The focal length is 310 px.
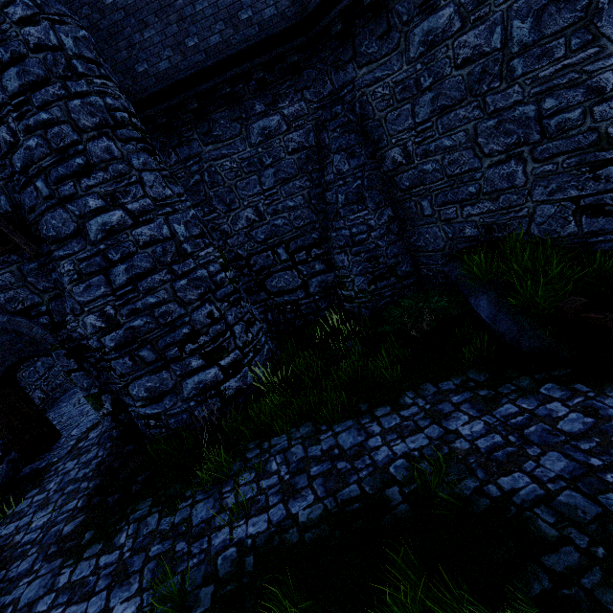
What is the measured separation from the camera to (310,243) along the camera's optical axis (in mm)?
10195

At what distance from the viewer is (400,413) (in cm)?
562

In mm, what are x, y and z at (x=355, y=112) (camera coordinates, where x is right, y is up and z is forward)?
(1364, 5364, 8477)

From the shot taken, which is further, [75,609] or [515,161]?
[515,161]

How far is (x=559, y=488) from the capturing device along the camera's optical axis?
3.51 m

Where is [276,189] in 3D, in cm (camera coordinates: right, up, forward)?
(-95, 368, 960)

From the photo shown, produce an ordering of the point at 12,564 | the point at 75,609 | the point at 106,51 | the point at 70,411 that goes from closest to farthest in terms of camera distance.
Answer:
the point at 75,609 < the point at 12,564 < the point at 106,51 < the point at 70,411

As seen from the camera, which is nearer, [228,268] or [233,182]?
[228,268]

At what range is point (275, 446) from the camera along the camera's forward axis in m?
5.98

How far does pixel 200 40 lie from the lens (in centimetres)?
789

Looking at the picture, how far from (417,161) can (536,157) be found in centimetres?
260

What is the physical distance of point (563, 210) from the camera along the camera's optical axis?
6.48m

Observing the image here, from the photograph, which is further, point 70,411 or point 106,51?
point 70,411

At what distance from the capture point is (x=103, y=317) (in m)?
7.00

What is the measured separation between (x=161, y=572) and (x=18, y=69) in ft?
30.2

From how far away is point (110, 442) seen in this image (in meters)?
8.25

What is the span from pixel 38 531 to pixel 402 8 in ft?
43.8

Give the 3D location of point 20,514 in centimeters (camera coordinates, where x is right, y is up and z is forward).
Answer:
(-647, -471, 693)

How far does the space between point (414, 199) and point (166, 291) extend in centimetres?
695

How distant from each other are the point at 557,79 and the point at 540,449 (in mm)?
6454

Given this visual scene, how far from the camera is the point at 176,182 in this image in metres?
7.88

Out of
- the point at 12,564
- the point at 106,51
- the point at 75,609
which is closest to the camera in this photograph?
the point at 75,609

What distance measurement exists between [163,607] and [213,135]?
10402mm
